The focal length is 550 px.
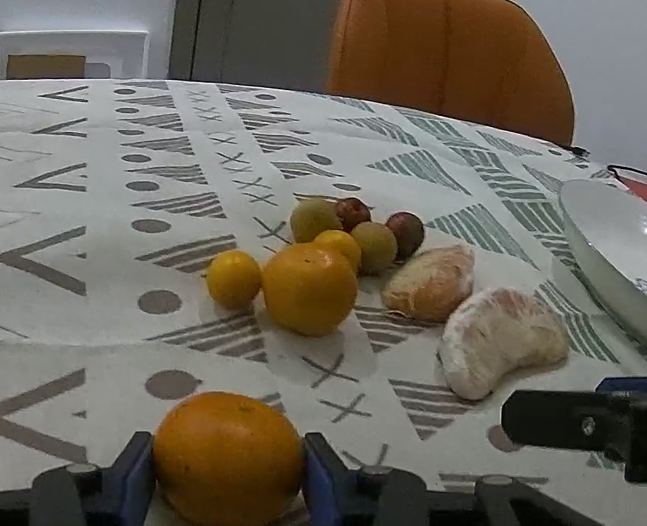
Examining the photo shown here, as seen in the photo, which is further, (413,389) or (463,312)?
(463,312)

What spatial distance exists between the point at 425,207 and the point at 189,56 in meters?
1.46

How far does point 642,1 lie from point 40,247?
4.259 ft

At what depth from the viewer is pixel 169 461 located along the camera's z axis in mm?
125

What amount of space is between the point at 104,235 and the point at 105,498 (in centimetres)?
17.1

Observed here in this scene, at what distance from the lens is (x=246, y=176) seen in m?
0.33

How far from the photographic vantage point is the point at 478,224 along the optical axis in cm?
35.6

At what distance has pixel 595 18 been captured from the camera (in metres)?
1.14

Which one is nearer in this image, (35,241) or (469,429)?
(469,429)

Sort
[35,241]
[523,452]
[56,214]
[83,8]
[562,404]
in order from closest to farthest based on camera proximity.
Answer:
1. [562,404]
2. [523,452]
3. [35,241]
4. [56,214]
5. [83,8]

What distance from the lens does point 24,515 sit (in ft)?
0.26

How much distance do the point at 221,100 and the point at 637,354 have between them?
0.38 meters

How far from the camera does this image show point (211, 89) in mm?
483

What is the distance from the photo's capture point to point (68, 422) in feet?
0.53

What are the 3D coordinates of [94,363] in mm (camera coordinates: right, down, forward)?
(-83, 37, 187)

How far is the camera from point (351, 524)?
98 millimetres

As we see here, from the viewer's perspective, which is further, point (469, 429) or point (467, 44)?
point (467, 44)

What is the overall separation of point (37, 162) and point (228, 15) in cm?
144.6

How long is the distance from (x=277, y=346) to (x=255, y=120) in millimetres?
252

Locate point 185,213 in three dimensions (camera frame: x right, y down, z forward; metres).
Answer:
(-0.071, -0.026, 0.276)

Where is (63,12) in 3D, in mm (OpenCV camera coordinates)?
(-744, -780, 1398)

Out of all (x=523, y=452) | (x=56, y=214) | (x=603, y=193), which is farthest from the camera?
(x=603, y=193)

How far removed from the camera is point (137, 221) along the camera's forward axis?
25.9cm
